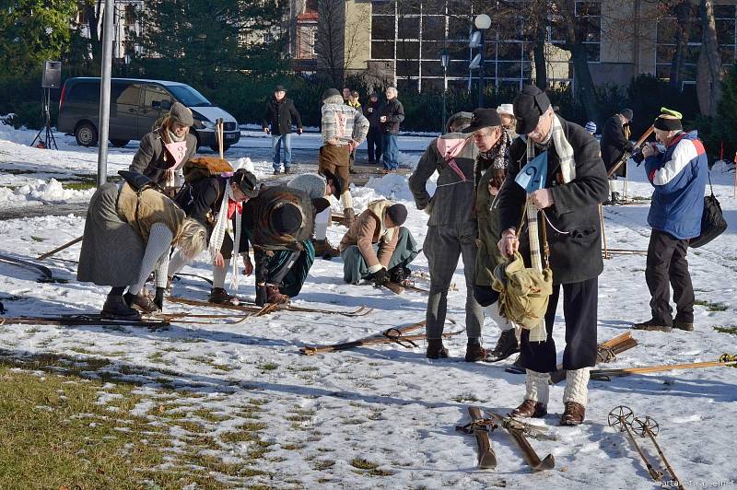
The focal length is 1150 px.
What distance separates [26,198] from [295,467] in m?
12.5

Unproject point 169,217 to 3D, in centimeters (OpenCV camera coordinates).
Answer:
(-148, -20, 861)

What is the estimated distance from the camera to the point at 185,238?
8664 mm

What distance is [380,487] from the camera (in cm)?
521

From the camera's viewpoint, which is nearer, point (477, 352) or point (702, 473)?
point (702, 473)

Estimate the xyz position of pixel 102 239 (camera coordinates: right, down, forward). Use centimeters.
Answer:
(-198, -4, 859)

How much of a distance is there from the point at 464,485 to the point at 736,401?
233cm

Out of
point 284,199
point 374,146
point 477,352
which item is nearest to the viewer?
point 477,352

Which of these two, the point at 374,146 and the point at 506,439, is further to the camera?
the point at 374,146

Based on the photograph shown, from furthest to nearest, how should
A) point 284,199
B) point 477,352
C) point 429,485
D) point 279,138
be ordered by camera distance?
point 279,138 > point 284,199 > point 477,352 > point 429,485

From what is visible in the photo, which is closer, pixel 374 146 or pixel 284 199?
pixel 284 199

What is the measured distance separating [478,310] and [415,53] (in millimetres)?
41779

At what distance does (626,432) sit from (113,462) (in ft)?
8.67

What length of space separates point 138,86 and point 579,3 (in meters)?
23.3

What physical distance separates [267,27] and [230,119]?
51.2 ft

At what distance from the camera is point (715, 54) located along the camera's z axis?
29.1 meters

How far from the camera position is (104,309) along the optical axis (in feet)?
29.3

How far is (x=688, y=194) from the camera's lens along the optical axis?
28.9 ft

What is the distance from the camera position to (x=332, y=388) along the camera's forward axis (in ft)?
23.6

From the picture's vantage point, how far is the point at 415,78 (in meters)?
48.9

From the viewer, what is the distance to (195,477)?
528 centimetres

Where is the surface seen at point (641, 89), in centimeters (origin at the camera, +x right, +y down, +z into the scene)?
(943, -536, 3978)

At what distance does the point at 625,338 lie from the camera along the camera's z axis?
814cm
